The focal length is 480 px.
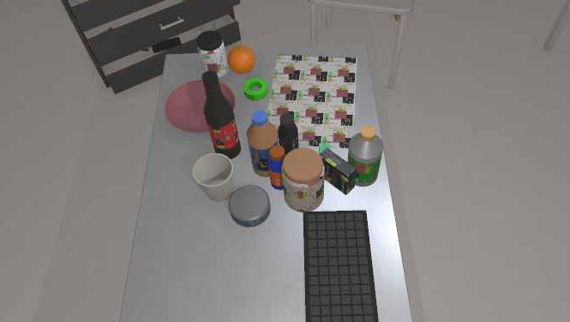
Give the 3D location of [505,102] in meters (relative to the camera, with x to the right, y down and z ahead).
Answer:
(1.027, -0.274, 2.212)

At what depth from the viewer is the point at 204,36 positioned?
1167mm

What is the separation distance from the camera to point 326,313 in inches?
33.45

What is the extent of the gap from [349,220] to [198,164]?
0.33 m

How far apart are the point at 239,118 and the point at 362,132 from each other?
34.9 cm

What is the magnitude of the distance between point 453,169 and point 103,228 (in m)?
1.47

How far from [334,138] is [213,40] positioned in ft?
1.23

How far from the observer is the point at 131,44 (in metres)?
2.13

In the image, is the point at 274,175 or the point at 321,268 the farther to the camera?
the point at 274,175

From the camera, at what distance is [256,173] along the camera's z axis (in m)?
1.05

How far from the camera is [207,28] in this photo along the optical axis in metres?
2.43

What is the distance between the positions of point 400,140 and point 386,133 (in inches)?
2.95

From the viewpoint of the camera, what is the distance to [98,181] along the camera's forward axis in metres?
2.08

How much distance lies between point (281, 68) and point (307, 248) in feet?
1.71

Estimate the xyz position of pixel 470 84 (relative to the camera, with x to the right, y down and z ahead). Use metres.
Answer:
(0.892, -0.369, 2.288)

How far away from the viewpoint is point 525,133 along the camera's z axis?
6.901ft

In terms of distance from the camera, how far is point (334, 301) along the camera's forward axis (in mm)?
862

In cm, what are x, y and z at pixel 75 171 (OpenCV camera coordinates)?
(-92.4, 4.7, 211.1)

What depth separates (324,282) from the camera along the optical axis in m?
0.88
